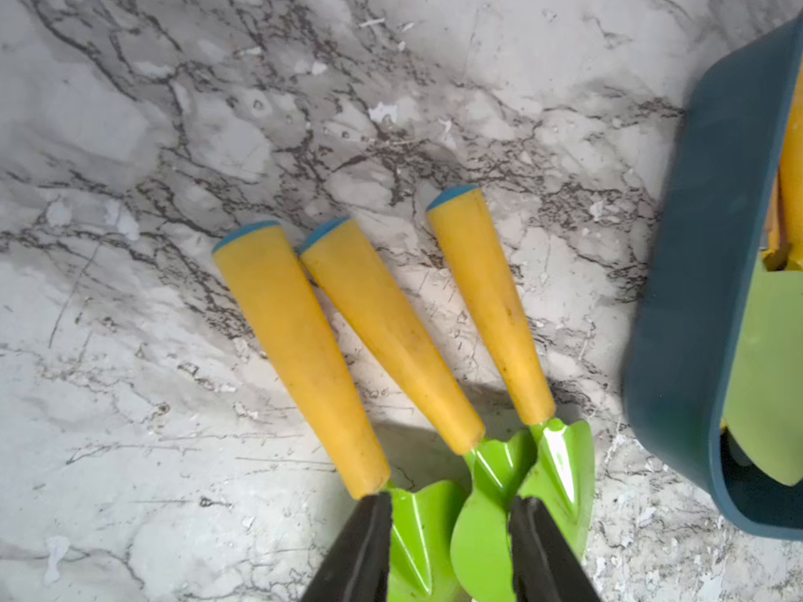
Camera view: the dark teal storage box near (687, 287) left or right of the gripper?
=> Right.
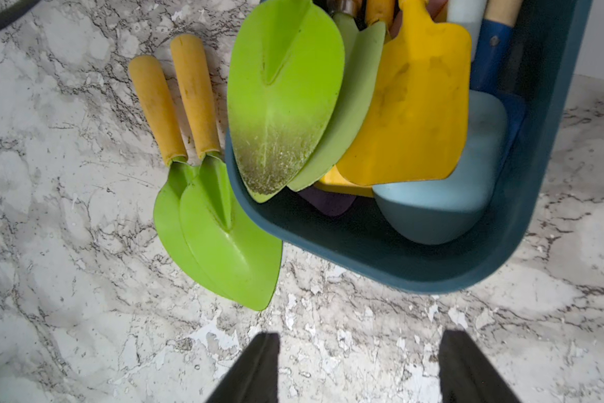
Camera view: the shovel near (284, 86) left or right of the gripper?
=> Left.
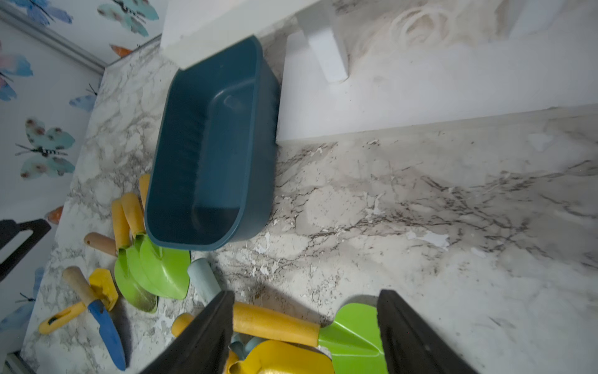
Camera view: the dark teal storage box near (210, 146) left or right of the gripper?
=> Left.
